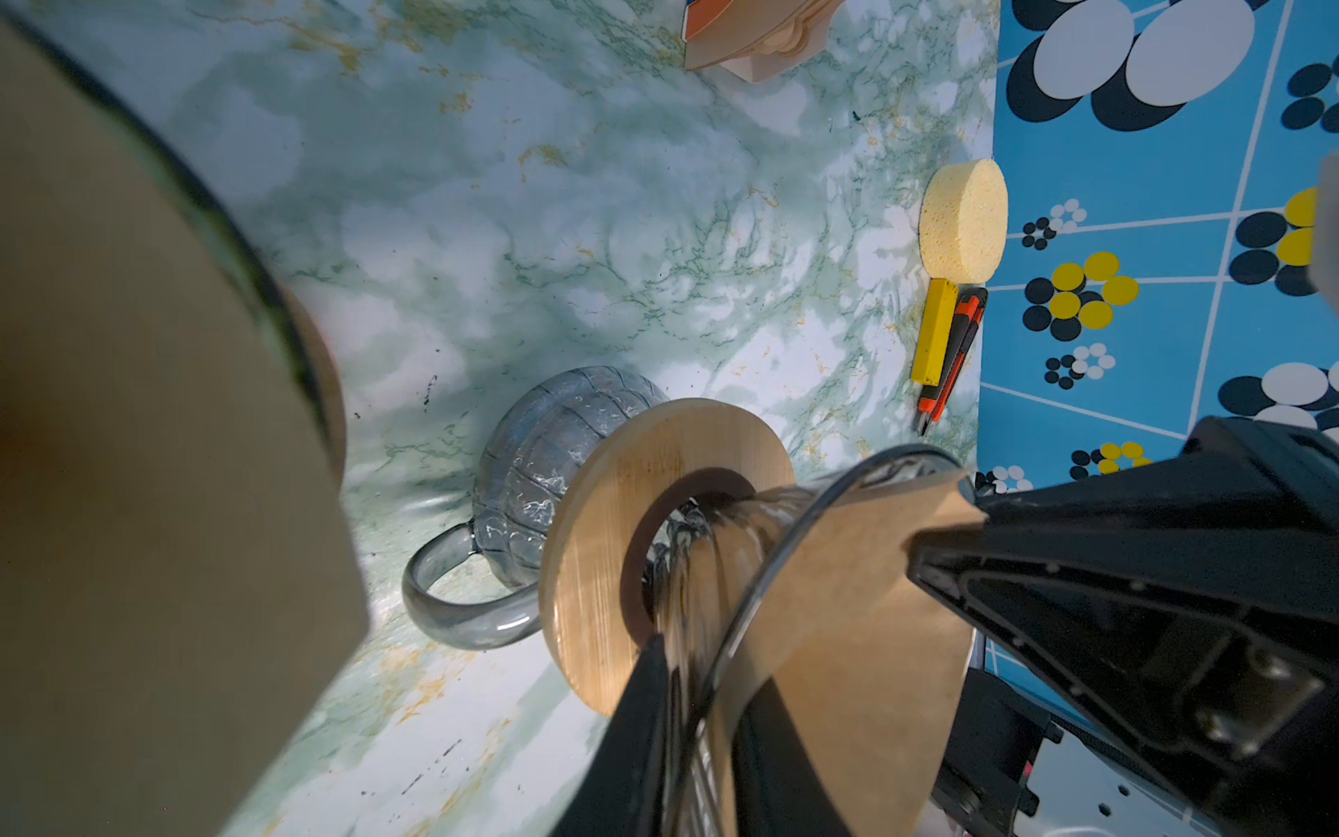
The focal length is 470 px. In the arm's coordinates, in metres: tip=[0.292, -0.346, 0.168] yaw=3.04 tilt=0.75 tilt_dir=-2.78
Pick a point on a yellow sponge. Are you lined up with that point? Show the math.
Yellow sponge: pixel (964, 207)
Spot straight below the gripper: (583, 562)
Gap right in the picture ≈ 0.380 m
Gap up in the picture ≈ 0.141 m
Picture right, in the arm's axes = (cos(yaw), sin(yaw)) = (cos(3.04), sin(3.04)) = (-0.995, 0.101)
Picture up, in the arm's axes = (-sin(yaw), cos(yaw)) = (-0.101, -0.995)
Move = gap right × picture right + gap up × picture up = 0.380 × (-0.995, 0.101) + 0.141 × (-0.101, -0.995) = (-0.392, -0.102) m
Goal = tip + move = (0.292, -0.346) + (-0.392, -0.102) = (-0.100, -0.448) m
Distance to move = √((-0.392)² + (-0.102)²) = 0.405 m
Lined up (within 0.02 m)? 0.405 ≥ 0.02, so no
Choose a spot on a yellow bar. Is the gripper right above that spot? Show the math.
Yellow bar: pixel (927, 367)
Spot straight below the gripper: (583, 562)
Gap right in the picture ≈ 0.386 m
Gap up in the picture ≈ 0.013 m
Picture right, in the arm's axes = (cos(yaw), sin(yaw)) = (cos(3.04), sin(3.04)) = (-0.995, 0.101)
Picture up, in the arm's axes = (-sin(yaw), cos(yaw)) = (-0.101, -0.995)
Move = gap right × picture right + gap up × picture up = 0.386 × (-0.995, 0.101) + 0.013 × (-0.101, -0.995) = (-0.385, 0.026) m
Goal = tip + move = (0.292, -0.346) + (-0.385, 0.026) = (-0.093, -0.320) m
Distance to move = √((-0.385)² + 0.026²) = 0.386 m
Lined up (within 0.02 m)? 0.386 ≥ 0.02, so no
